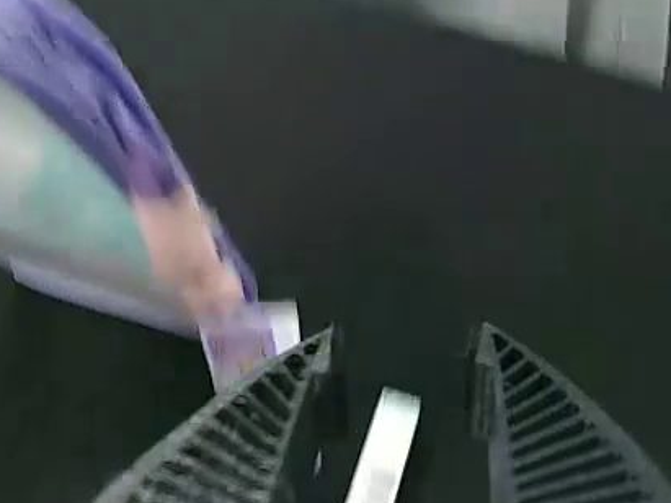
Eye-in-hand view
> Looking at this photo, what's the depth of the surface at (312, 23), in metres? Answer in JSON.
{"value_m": 0.428}
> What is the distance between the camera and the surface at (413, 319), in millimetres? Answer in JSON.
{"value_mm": 315}
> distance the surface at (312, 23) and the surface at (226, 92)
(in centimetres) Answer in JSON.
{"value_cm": 7.1}
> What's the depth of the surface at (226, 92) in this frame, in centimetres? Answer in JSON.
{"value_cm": 40.0}
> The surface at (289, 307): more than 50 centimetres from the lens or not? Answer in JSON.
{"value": false}
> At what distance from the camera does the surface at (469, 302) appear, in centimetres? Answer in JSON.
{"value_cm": 31.7}
